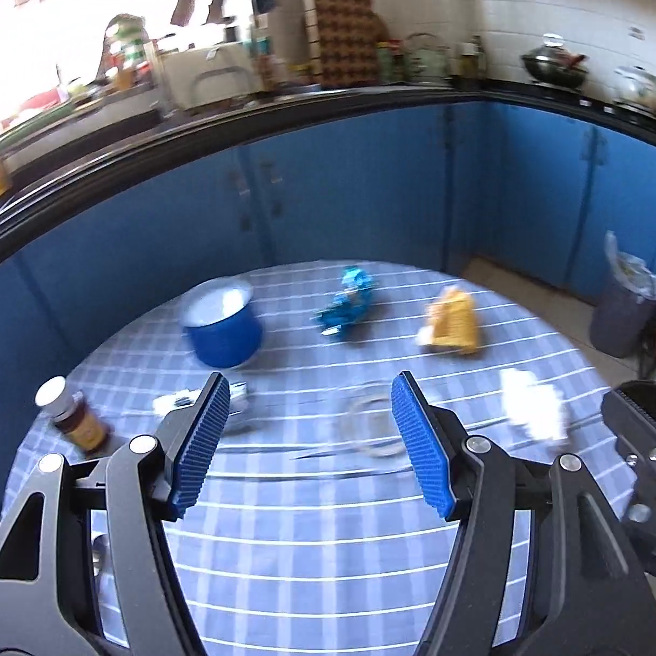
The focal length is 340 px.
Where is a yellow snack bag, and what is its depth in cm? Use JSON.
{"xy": [454, 321], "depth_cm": 27.4}
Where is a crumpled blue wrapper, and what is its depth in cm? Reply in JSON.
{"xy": [347, 305], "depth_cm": 31.4}
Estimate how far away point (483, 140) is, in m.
1.08
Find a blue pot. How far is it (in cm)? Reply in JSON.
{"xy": [225, 327], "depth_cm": 28.4}
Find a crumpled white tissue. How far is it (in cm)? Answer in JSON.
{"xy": [535, 405], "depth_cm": 19.4}
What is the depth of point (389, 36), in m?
1.24
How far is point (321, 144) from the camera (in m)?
0.59
